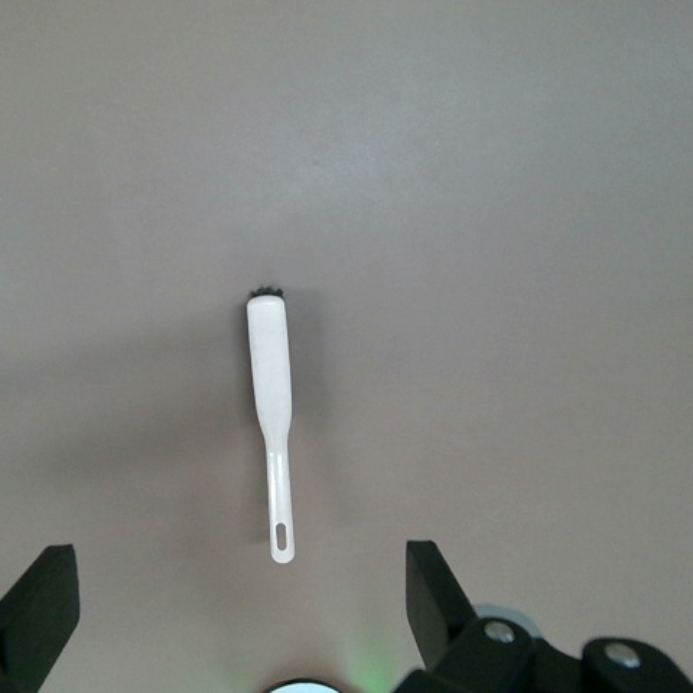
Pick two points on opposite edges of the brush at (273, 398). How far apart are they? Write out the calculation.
Actual size ≈ 28.4 cm
Endpoints: (264, 294), (287, 562)
Size in the image = √((287 − 264)² + (562 − 294)²) = 269 px
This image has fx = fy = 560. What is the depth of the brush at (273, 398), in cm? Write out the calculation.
Depth = focal length × actual size / size in the image = 560 × 28.4 / 269 = 59.1 cm
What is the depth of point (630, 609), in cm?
69.1
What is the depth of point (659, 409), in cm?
63.5
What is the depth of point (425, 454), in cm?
64.7
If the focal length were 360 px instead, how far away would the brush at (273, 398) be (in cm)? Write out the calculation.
Depth = focal length × actual size / size in the image = 360 × 28.4 / 269 = 38.0 cm
